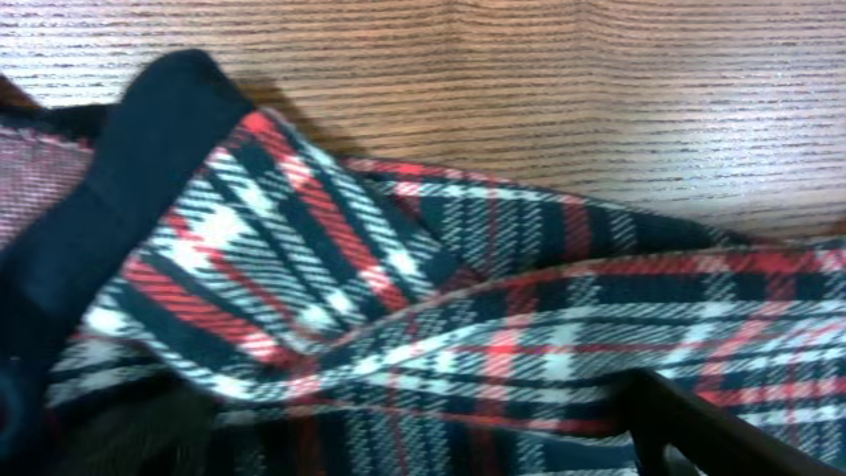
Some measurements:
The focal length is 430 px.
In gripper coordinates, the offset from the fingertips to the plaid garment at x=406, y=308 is 0.3 centimetres to the left, 1.6 centimetres up and 0.9 centimetres forward.
